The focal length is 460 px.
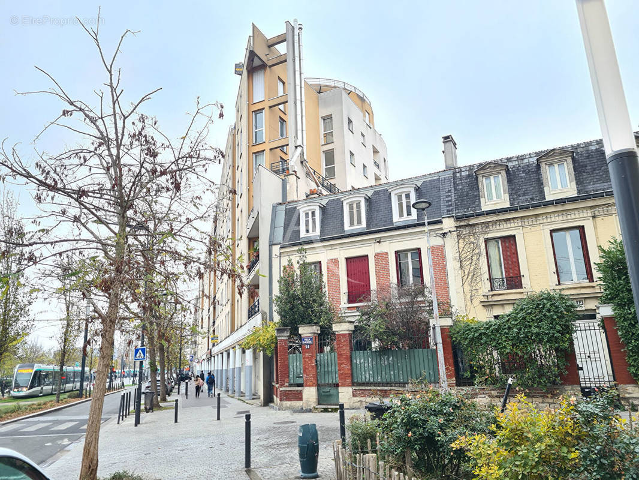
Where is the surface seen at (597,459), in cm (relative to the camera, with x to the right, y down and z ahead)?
(236, 186, 390)

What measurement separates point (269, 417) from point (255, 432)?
3.69 meters

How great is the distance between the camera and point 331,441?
10727 millimetres

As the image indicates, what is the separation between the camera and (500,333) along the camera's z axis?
14.3 meters

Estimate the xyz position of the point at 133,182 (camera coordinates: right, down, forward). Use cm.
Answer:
(-351, -110, 871)

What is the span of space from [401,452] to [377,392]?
1045cm

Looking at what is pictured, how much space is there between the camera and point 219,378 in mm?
45719

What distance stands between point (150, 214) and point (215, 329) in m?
47.1

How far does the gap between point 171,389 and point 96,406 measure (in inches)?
1484

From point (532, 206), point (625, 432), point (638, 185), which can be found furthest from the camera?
point (532, 206)

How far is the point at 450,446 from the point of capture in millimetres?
5641

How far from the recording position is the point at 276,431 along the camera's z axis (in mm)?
13148

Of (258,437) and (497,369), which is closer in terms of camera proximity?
(258,437)

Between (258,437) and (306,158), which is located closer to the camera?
(258,437)

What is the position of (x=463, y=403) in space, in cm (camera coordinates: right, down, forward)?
(202, 230, 648)

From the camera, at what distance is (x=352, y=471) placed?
657 centimetres

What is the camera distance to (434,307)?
49.4ft

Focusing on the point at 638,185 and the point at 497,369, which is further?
the point at 497,369

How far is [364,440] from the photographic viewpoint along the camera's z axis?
7391 millimetres

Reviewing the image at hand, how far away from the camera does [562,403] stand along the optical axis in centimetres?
446

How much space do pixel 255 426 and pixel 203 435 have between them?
5.57 feet

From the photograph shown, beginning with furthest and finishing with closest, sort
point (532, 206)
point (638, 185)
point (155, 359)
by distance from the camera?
point (155, 359) > point (532, 206) > point (638, 185)

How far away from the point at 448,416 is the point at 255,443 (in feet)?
22.1
